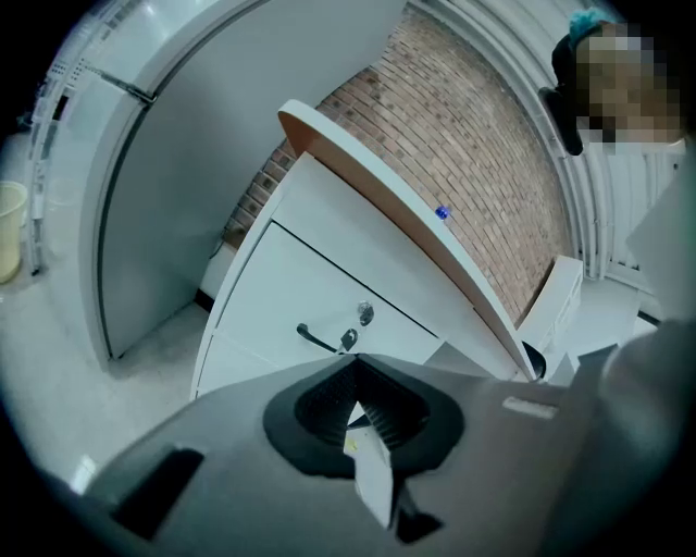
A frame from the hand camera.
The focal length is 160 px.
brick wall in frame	true
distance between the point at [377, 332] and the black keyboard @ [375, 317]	no black keyboard in this image
